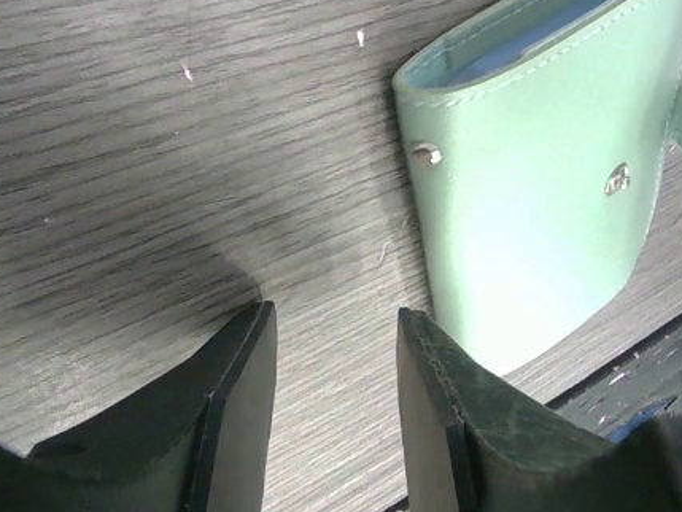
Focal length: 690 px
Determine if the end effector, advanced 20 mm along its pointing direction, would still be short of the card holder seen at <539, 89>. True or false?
True.
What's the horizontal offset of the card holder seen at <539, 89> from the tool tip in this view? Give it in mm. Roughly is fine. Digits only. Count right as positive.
44
